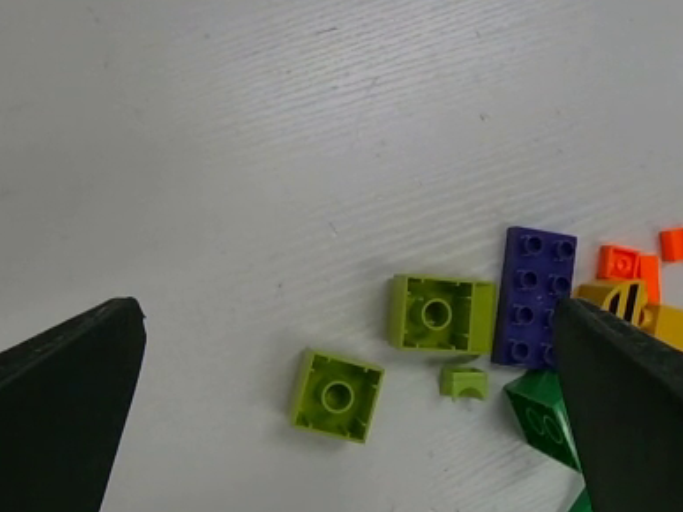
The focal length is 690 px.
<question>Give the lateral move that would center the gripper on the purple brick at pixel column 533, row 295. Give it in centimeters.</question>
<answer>Something like 8.1cm right.</answer>
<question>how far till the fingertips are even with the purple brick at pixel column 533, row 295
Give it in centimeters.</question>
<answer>Estimated 9.6cm.</answer>
